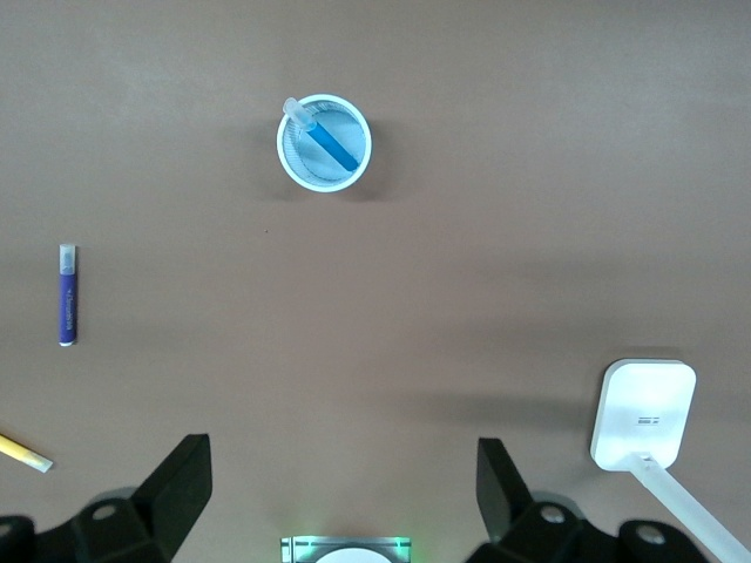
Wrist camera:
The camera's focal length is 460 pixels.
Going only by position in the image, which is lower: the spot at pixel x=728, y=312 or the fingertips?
In the image, the fingertips appear lower than the spot at pixel x=728, y=312.
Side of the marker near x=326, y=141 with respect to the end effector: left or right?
Hmm, left.
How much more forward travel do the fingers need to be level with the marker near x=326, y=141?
Approx. 12.4 inches.
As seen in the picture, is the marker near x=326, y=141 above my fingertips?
Yes.
